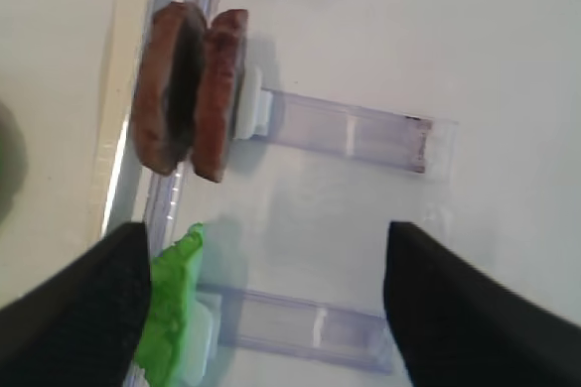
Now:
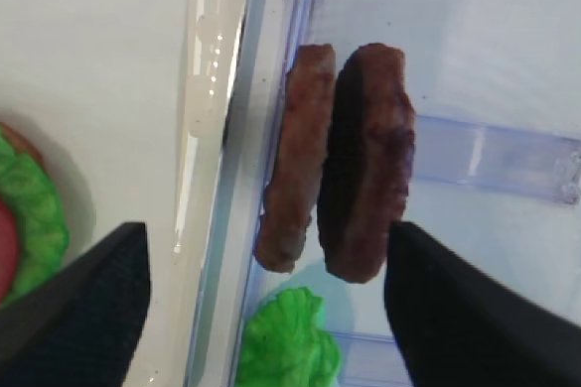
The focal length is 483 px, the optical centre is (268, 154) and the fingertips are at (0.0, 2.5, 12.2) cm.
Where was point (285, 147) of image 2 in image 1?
[148, 45]
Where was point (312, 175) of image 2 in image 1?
[165, 60]
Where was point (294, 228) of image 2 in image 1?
[152, 103]
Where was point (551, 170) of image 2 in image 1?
[400, 143]
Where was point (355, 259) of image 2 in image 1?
[201, 138]
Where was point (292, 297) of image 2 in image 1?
[189, 243]
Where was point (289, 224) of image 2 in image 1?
[148, 100]
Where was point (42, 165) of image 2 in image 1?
out of view
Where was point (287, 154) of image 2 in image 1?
[149, 48]
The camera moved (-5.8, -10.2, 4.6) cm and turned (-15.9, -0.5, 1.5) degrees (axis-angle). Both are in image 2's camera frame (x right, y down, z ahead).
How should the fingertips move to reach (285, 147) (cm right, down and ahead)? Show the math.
Same point in image 1: (148, 45)
Lens distortion: small
Without the rotation = (148, 45) rotated by (15.9, 0.5, -1.5) degrees = (135, -105)
Parallax in y = -105 - 147 = -252 px
Pixels from centre = -105 - 154 = -259 px
Depth = (focal length · move down - pixels from centre · move ahead) / parallax = (483 · (-10.2) - (-259) · 4.6) / (-252) = (-4926.6 - (-1191.4)) / (-252) = -3735.2 / (-252) = 14.8 cm
Right of the camera = (x - centre x) · depth / focal length = (285 - 268) · 14.8 / 483 = 0.5 cm
Down from the camera = (y - centre y) · depth / focal length = (147 - 154) · 14.8 / 483 = -0.2 cm
Offset = (right, down, depth) - fingertips = (0.5, -0.2, 14.8) - (0.0, 2.5, 12.2) = (0.5, -2.7, 2.6) cm
Between the fingers? no
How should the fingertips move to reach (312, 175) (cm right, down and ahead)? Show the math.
Same point in image 1: (165, 60)
Lens distortion: small
Without the rotation = (165, 60) rotated by (15.9, 0.5, -1.5) degrees = (155, -88)
Parallax in y = -88 - 175 = -263 px
Pixels from centre = -88 - 154 = -242 px
Depth = (focal length · move down - pixels from centre · move ahead) / parallax = (483 · (-10.2) - (-242) · 4.6) / (-263) = (-4926.6 - (-1113.2)) / (-263) = -3813.4 / (-263) = 14.5 cm
Right of the camera = (x - centre x) · depth / focal length = (312 - 268) · 14.5 / 483 = 1.3 cm
Down from the camera = (y - centre y) · depth / focal length = (175 - 154) · 14.5 / 483 = 0.6 cm
Offset = (right, down, depth) - fingertips = (1.3, 0.6, 14.5) - (0.0, 2.5, 12.2) = (1.3, -1.9, 2.3) cm
Between the fingers? no
